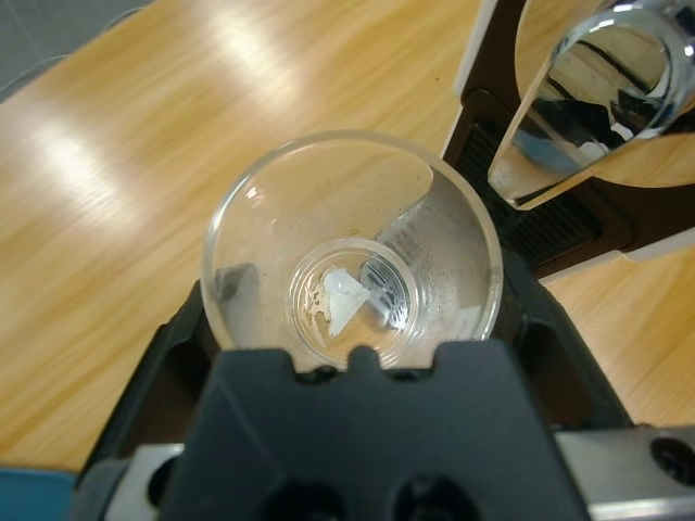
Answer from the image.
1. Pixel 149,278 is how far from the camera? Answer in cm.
Maybe 23.8 cm.
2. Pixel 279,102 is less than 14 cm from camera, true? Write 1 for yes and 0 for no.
0
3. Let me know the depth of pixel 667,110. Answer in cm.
Its depth is about 6.5 cm.
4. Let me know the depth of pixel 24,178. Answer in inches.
Looks like 10.1 in.
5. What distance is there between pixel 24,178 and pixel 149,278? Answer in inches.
Around 5.8 in.
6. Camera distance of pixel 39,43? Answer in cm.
Maybe 119.2 cm.
